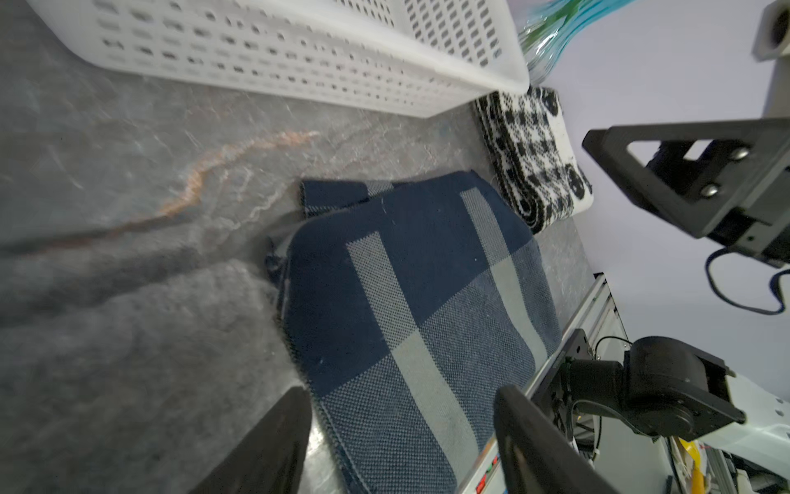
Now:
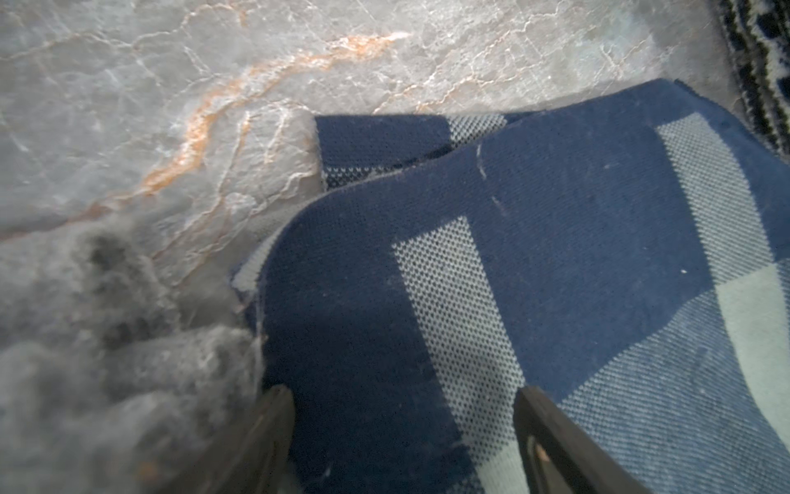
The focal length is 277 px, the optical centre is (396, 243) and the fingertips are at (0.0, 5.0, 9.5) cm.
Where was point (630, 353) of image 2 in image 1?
[455, 297]
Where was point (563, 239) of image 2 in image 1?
[423, 244]
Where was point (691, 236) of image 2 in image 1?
[477, 243]
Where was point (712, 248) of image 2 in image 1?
[486, 249]
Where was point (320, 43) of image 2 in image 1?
[269, 134]
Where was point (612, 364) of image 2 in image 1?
[448, 302]
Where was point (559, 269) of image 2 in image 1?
[421, 257]
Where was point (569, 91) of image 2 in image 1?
[409, 169]
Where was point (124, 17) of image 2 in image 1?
[145, 111]
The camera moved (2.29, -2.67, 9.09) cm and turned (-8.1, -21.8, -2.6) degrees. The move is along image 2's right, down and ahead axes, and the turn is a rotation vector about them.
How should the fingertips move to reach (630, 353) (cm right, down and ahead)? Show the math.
Match in image 1: (455, 297)
Lens distortion: small
Corrected for the turn = (455, 297) rotated by (8.1, 21.8, 2.6) degrees = (577, 268)
Parallax in y = 268 - 353 = -85 px
Pixels from centre = 268 - 243 = 25 px
Depth = (focal length × move down - pixels from centre × move ahead) / parallax = (277 × (-2.67) - 25 × 9.09) / (-85) = (-739.59 - 227.25) / (-85) = -966.84 / (-85) = 11.4 cm
Right of the camera ≈ 9.7 cm
Down from the camera ≈ 4.3 cm
Offset = (right, down, depth) - fingertips = (9.7, 4.3, 11.4) - (0.0, 5.0, 9.5) = (9.7, -0.7, 1.9) cm
Between the fingers? no
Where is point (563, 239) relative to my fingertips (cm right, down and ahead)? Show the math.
Match in image 1: (423, 244)
Lens distortion: small
Corrected for the turn = (423, 244) rotated by (8.1, 21.8, 2.6) degrees = (541, 206)
Parallax in y = 206 - 239 = -33 px
Pixels from centre = 206 - 243 = -37 px
Depth = (focal length × move down - pixels from centre × move ahead) / parallax = (277 × (-2.67) - (-37) × 9.09) / (-33) = (-739.59 - (-336.33)) / (-33) = -403.26 / (-33) = 12.2 cm
Right of the camera = (x - centre x) × depth / focal length = (563 - 396) × 12.2 / 277 = 7.4 cm
Down from the camera = (y - centre y) × depth / focal length = (239 - 243) × 12.2 / 277 = -0.2 cm
Offset = (right, down, depth) - fingertips = (7.4, -0.2, 12.2) - (0.0, 5.0, 9.5) = (7.4, -5.2, 2.7) cm
Between the fingers? no
